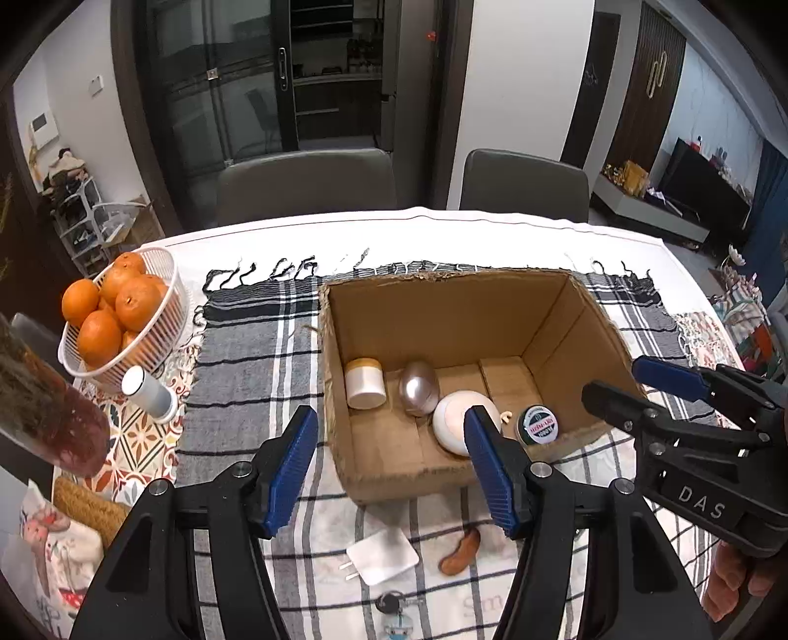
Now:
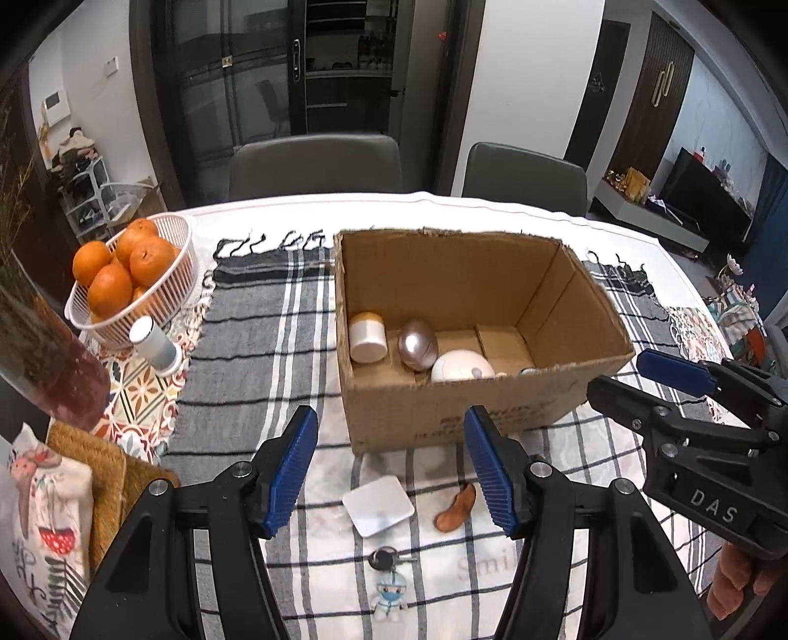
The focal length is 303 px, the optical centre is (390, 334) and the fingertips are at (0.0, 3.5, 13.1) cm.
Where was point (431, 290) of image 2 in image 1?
[430, 332]
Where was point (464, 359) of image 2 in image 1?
[468, 400]
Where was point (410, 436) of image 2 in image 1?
[412, 484]
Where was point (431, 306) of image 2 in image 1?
[431, 346]
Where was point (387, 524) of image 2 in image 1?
[393, 573]
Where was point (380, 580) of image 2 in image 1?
[388, 623]
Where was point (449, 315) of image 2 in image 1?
[451, 353]
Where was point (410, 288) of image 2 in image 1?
[408, 332]
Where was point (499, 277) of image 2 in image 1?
[503, 313]
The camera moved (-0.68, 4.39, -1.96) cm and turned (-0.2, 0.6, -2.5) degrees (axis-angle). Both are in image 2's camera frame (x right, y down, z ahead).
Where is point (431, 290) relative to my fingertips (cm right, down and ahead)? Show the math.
Match in image 1: (430, 332)
Lens distortion: small
With the camera's turn undone = (430, 332) rotated by (0.2, -0.6, 2.5) degrees = (427, 333)
Shift in y = 333 - 290 = 43 px
Pixels from centre = 333 - 334 = -1 px
Depth = (focal length · move down - pixels from centre · move ahead) / shift = (303 · 4.39 - (-1) · (-1.96)) / 43 = (1330.17 - 1.96) / 43 = 1328.21 / 43 = 30.9 cm
Right of the camera = (x - centre x) · depth / focal length = (431 - 390) · 30.9 / 303 = 4.2 cm
Down from the camera = (y - centre y) · depth / focal length = (290 - 334) · 30.9 / 303 = -4.5 cm
Offset = (right, down, depth) - fingertips = (4.2, -4.5, 30.9) - (0.0, 3.5, 13.1) = (4.2, -8.0, 17.8) cm
Would closing now pinch that exact spot? no
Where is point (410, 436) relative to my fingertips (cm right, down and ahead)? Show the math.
Match in image 1: (412, 484)
Lens distortion: too large to triangulate
Depth by eye ≈ 24.0 cm
Right of the camera ≈ 1.6 cm
Down from the camera ≈ 8.4 cm
Offset = (right, down, depth) - fingertips = (1.6, 8.4, 24.0) - (0.0, 3.5, 13.1) = (1.6, 4.9, 10.9) cm
Would closing now pinch that exact spot? no
